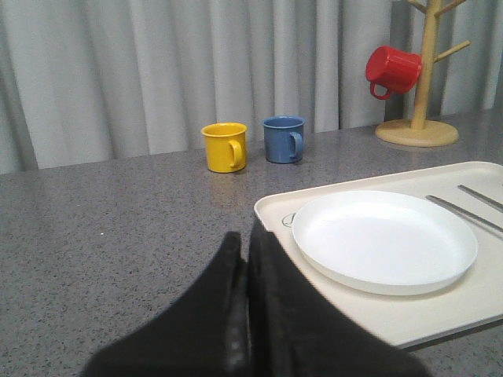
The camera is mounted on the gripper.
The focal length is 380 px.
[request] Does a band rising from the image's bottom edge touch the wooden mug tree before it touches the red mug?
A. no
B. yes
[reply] B. yes
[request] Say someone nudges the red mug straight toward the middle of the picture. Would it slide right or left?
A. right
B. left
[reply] B. left
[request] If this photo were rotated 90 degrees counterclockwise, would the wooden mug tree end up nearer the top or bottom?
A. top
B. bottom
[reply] A. top
